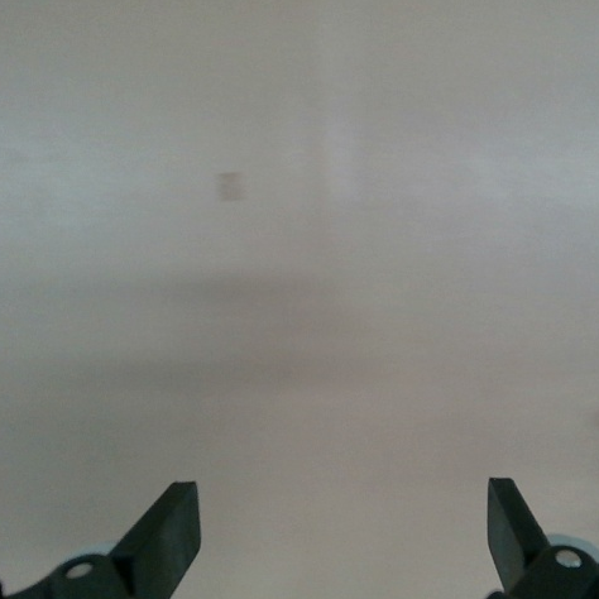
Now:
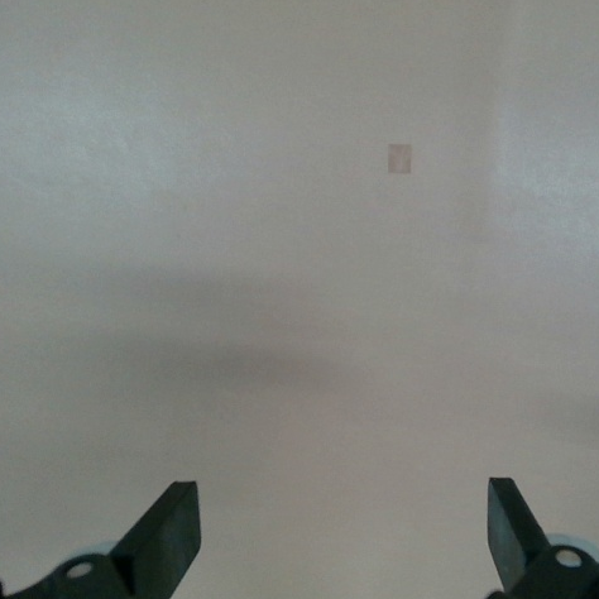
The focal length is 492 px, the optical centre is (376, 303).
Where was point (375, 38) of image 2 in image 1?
[190, 73]
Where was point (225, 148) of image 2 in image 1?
[63, 196]
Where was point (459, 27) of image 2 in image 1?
[269, 53]
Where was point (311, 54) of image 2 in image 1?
[131, 96]
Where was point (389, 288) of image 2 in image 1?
[244, 311]
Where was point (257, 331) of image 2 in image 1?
[125, 368]
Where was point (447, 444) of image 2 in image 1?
[325, 450]
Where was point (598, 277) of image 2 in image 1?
[441, 276]
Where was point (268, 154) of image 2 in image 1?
[106, 198]
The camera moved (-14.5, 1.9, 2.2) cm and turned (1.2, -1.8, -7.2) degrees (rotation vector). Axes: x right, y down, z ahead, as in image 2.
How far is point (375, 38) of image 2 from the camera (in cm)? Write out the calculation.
Match in image 1: (190, 73)
Lens distortion: small
With the camera's turn undone = (190, 73) rotated by (-1.2, 1.8, 7.2) degrees = (238, 68)
Shift in x = 238 - 375 = -137 px
Pixels from centre = 238 - 376 = -138 px
Depth = (focal length * move right - pixels from centre * move ahead) / shift = (492 * (-14.5) - (-138) * 2.2) / (-137) = (-7134 - (-303.6)) / (-137) = -6830.4 / (-137) = 49.9 cm
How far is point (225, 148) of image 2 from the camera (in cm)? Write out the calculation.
Match in image 1: (63, 196)
Lens distortion: small
With the camera's turn undone = (63, 196) rotated by (-1.2, 1.8, 7.2) degrees = (100, 172)
Shift in x = 100 - 225 = -125 px
Pixels from centre = 100 - 376 = -276 px
Depth = (focal length * move right - pixels from centre * move ahead) / shift = (492 * (-14.5) - (-276) * 2.2) / (-125) = (-7134 - (-607.2)) / (-125) = -6526.8 / (-125) = 52.2 cm
